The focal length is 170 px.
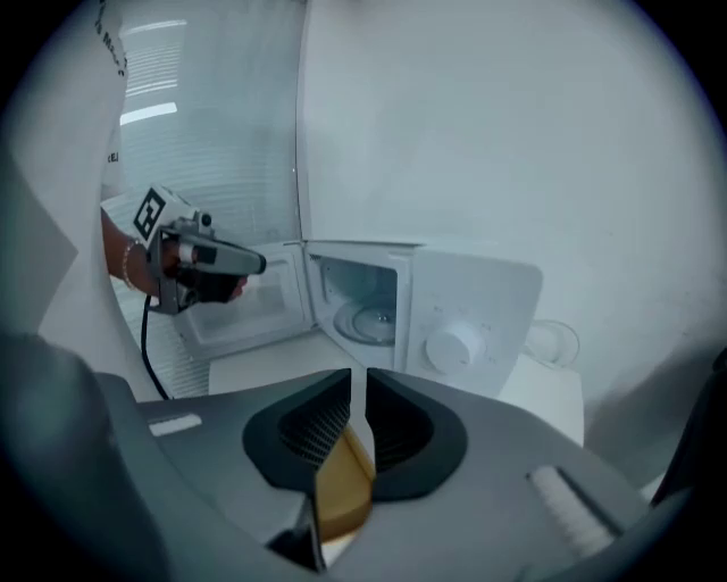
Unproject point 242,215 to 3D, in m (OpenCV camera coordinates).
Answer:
(-0.394, -0.238, 0.468)

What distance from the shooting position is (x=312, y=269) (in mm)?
457

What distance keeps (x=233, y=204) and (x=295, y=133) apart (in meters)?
0.34

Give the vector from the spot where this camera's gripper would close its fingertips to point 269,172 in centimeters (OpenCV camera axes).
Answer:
(-31.2, -45.0, 37.1)

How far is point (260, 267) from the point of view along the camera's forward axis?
0.597 feet

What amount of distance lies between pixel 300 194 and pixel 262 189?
5.23 inches

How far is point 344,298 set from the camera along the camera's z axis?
20.92 inches

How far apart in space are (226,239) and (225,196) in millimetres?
139

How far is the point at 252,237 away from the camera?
19.92 inches

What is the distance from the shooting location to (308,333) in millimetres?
508

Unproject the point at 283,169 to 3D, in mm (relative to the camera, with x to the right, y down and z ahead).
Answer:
(-281, -416, 501)

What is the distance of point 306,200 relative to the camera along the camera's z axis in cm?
57.2

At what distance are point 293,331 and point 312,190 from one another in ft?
1.65

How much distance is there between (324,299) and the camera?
48.5cm

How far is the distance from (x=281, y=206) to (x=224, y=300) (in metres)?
0.47

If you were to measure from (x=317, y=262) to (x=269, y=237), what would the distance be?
0.24 m

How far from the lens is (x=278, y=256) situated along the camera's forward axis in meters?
0.41

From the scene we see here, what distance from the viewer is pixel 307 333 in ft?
1.66

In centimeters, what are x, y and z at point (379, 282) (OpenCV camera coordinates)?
(6.0, -2.1, 61.1)

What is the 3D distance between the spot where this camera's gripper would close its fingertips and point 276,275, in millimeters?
397
